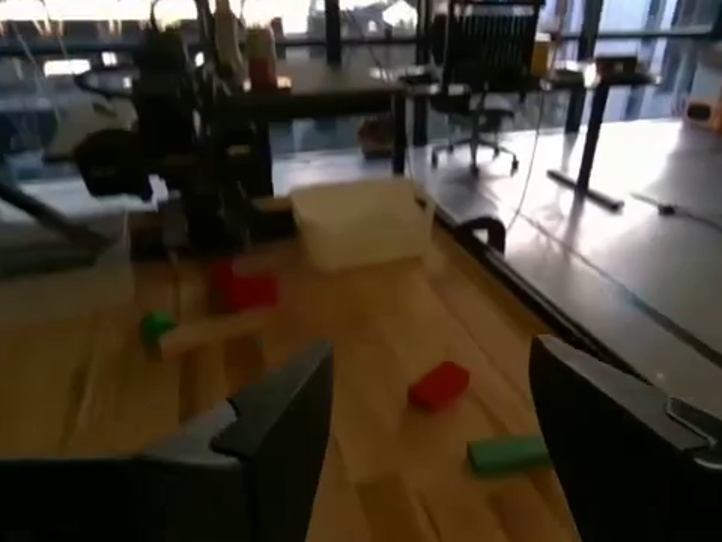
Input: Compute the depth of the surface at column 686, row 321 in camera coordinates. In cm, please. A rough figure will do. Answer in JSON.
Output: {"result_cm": 205}
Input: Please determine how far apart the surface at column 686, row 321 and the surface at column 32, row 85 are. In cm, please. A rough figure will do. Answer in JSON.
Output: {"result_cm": 391}
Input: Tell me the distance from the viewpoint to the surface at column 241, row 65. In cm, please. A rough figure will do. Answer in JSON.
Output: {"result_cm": 112}
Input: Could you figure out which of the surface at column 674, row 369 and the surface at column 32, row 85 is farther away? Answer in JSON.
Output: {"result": "surface at column 32, row 85"}
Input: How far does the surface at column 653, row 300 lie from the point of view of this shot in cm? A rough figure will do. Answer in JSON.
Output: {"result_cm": 219}
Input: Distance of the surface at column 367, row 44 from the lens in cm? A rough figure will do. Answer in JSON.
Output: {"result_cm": 344}
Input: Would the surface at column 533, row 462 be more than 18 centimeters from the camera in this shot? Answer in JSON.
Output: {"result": true}
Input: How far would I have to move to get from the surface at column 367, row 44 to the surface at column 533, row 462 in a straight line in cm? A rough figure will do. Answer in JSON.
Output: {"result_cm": 351}
